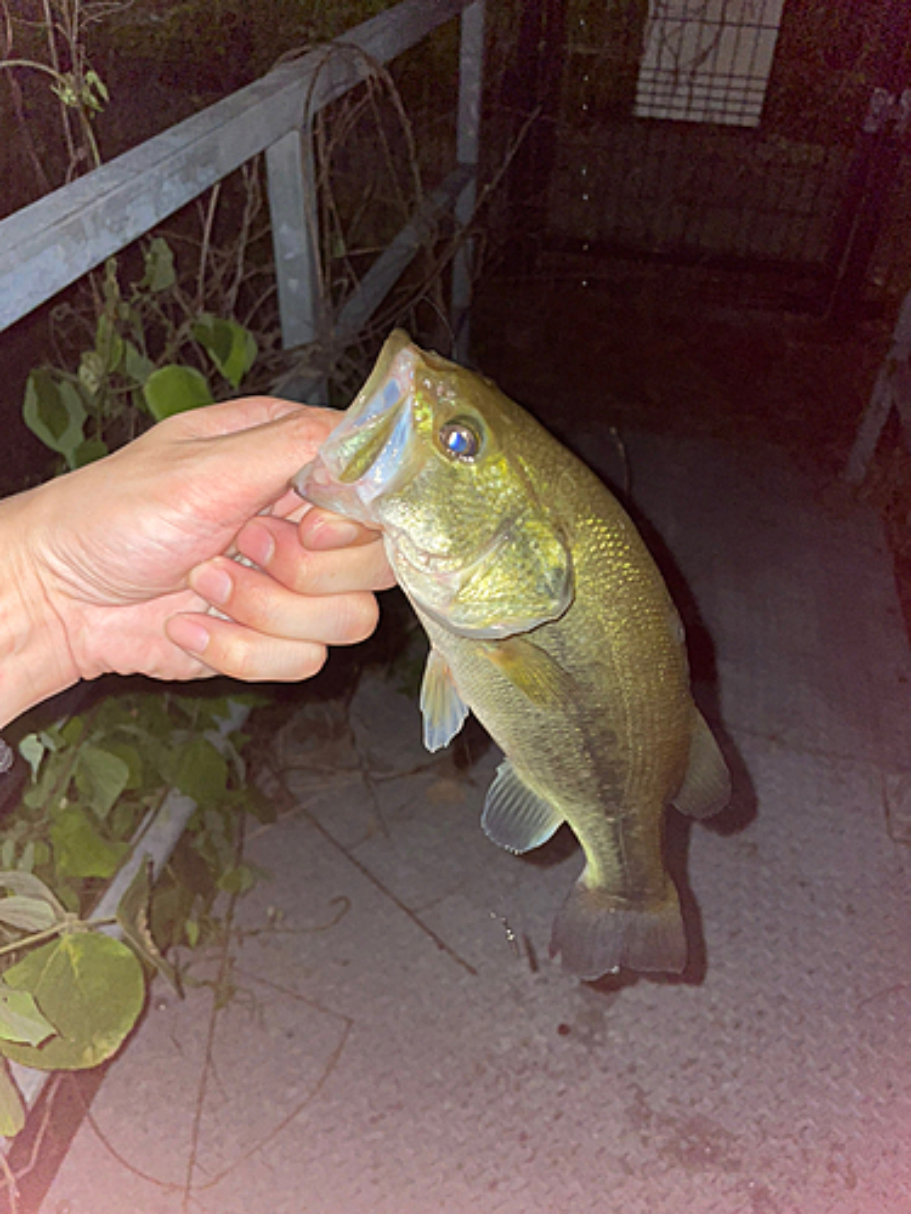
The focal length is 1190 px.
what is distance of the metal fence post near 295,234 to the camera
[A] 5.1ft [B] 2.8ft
A
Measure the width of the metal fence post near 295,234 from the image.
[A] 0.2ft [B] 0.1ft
A
